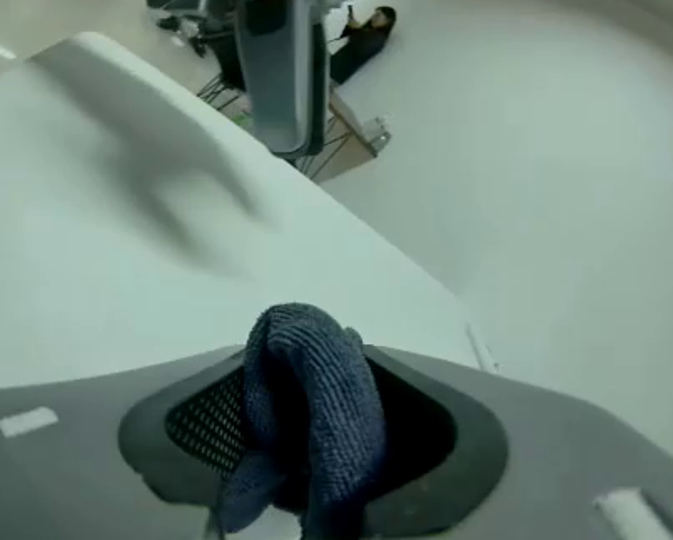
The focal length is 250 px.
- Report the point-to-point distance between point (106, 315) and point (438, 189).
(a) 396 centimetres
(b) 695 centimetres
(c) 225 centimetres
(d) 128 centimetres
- (d) 128 centimetres
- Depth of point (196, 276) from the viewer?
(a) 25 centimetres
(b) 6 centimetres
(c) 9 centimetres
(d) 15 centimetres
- (d) 15 centimetres
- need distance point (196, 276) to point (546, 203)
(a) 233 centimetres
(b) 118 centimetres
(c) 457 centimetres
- (b) 118 centimetres
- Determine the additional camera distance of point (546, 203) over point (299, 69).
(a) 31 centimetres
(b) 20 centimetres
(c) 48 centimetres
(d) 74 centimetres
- (d) 74 centimetres
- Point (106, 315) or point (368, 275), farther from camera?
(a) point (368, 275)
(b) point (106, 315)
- (a) point (368, 275)
